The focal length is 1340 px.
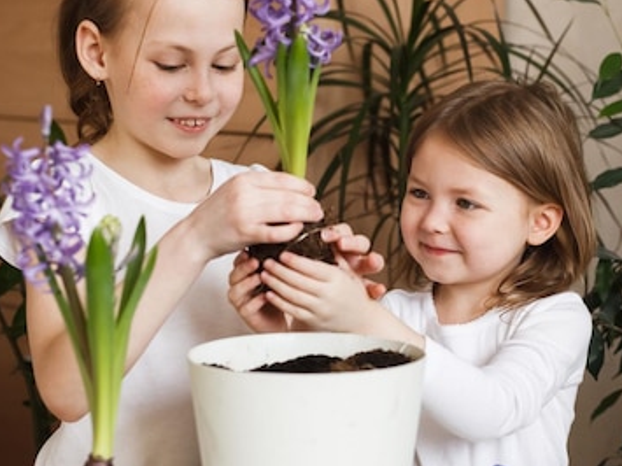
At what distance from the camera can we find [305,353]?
3.33 feet

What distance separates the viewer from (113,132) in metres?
1.44

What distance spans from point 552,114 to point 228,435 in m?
0.68

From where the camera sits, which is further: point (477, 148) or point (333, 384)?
point (477, 148)

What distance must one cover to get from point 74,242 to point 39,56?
209cm

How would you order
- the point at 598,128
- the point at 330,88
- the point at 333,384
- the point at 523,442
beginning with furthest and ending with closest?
the point at 330,88, the point at 598,128, the point at 523,442, the point at 333,384

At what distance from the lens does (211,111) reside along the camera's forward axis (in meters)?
1.34

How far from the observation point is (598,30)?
99.9 inches

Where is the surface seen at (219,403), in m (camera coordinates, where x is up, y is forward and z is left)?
(-0.11, 0.88, 0.06)

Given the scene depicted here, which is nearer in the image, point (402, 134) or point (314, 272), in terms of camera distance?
point (314, 272)

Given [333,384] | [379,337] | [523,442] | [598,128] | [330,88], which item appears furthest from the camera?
[330,88]

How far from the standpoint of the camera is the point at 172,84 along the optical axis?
132 cm

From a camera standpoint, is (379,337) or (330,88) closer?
(379,337)

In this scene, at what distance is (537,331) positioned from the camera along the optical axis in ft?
4.19

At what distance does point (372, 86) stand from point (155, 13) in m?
1.13

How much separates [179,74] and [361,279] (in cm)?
32

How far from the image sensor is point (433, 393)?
3.59 ft

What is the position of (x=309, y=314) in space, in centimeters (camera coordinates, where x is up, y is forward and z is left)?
(-7, 108, 0)

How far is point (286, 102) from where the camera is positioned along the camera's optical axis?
3.36ft

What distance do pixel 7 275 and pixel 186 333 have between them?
58 cm

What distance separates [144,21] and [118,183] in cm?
17

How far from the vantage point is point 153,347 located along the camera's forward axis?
1.41 metres

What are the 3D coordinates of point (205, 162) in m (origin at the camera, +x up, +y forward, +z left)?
(0.08, 1.51, 0.12)
